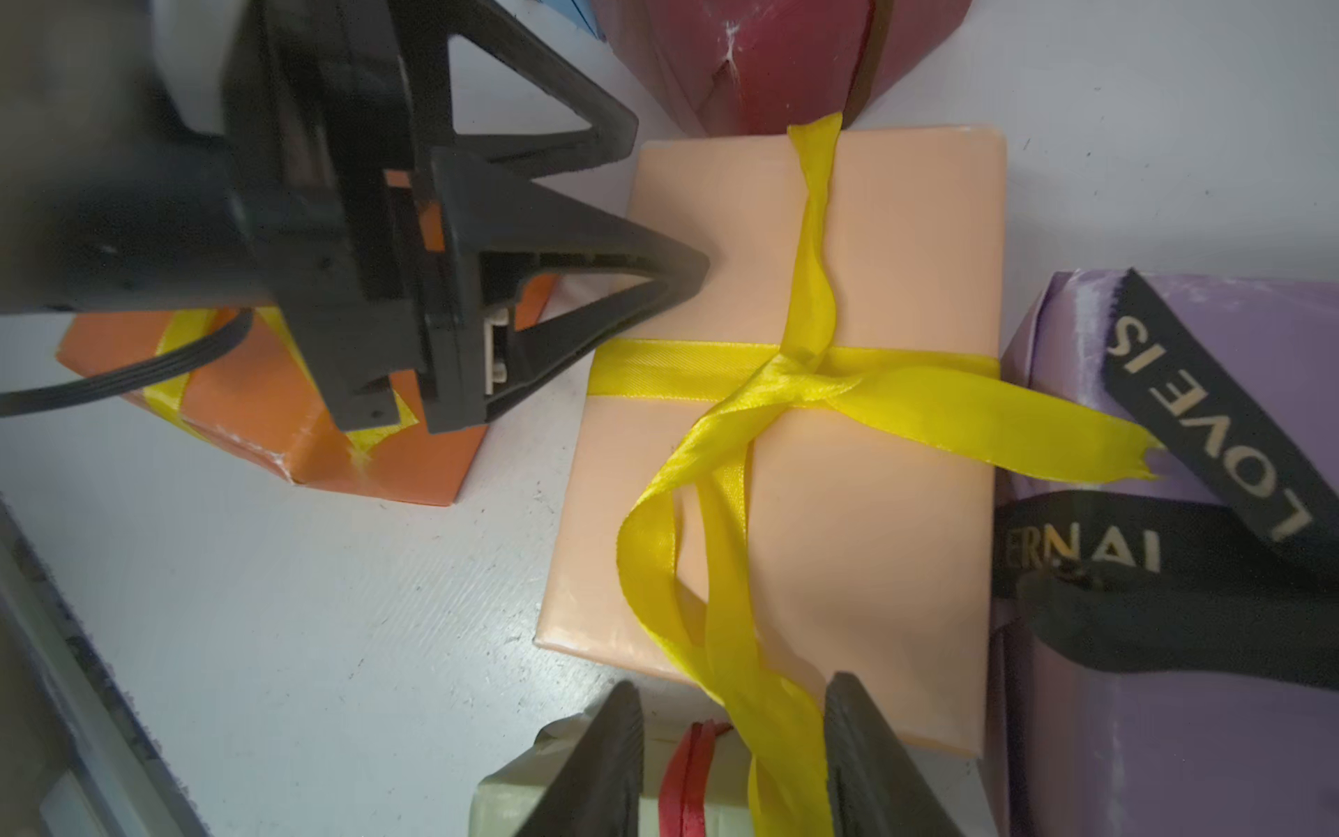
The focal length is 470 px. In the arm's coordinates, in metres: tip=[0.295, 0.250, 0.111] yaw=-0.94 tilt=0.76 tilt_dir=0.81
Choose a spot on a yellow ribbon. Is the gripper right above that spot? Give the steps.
Yellow ribbon: at (936, 399)
Going straight down, the gripper lands at: (731, 675)
Gap right in the image ≈ 0.056 m
Gap up in the image ≈ 0.065 m
Image right, in the arm's axes = (cos(yaw), sin(yaw)) = (cos(-0.94), sin(-0.94)) = (0.590, -0.808)
Image up, in the arm's axes = (-sin(yaw), cos(yaw)) = (0.808, 0.590)
Move = gap right * image right + gap up * image up = 0.056 * (0.590, -0.808) + 0.065 * (0.808, 0.590) = (0.086, -0.007) m
New position = tip + move = (0.295, 0.250) + (0.086, -0.007) = (0.381, 0.243) m
Distance to move = sqrt(0.086^2 + (-0.007)^2) = 0.086 m
Lined up (within 0.02 m)? 0.086 >= 0.02, so no
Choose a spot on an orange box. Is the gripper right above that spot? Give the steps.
Orange box: at (253, 405)
Going straight down, the gripper lands at: (731, 675)
Gap right in the image ≈ -0.163 m
Gap up in the image ≈ 0.074 m
Image right, in the arm's axes = (cos(yaw), sin(yaw)) = (cos(-0.94), sin(-0.94)) = (0.590, -0.808)
Image up, in the arm's axes = (-sin(yaw), cos(yaw)) = (0.808, 0.590)
Move = gap right * image right + gap up * image up = -0.163 * (0.590, -0.808) + 0.074 * (0.808, 0.590) = (-0.036, 0.175) m
New position = tip + move = (0.295, 0.250) + (-0.036, 0.175) = (0.259, 0.425) m
Distance to move = sqrt((-0.036)^2 + 0.175^2) = 0.179 m
Lined up (within 0.02 m)? 0.179 >= 0.02, so no
